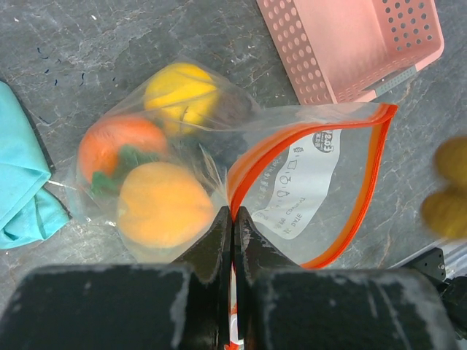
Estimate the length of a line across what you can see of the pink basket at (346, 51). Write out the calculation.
Physical span ≈ 22.6 cm
Edges: (279, 52), (441, 52)
Span in the image = 441 - 279 = 162 px
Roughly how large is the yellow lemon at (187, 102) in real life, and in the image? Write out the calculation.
Physical span ≈ 6.7 cm
Edges: (159, 71), (203, 120)
Span in the image = sqrt((203 - 159)^2 + (120 - 71)^2) = 66 px
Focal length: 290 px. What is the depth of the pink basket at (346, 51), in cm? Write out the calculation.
Distance = focal length * physical span / span in the image = 290 * 22.6 / 162 = 40.5 cm
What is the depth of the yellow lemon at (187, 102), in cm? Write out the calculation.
Distance = focal length * physical span / span in the image = 290 * 6.7 / 66 = 29.4 cm
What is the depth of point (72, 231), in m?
0.322
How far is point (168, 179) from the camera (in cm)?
27.6
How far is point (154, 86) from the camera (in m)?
0.294
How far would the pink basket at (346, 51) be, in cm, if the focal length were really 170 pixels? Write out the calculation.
Distance = focal length * physical span / span in the image = 170 * 22.6 / 162 = 23.7 cm
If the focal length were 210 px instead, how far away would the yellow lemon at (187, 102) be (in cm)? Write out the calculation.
Distance = focal length * physical span / span in the image = 210 * 6.7 / 66 = 21.3 cm
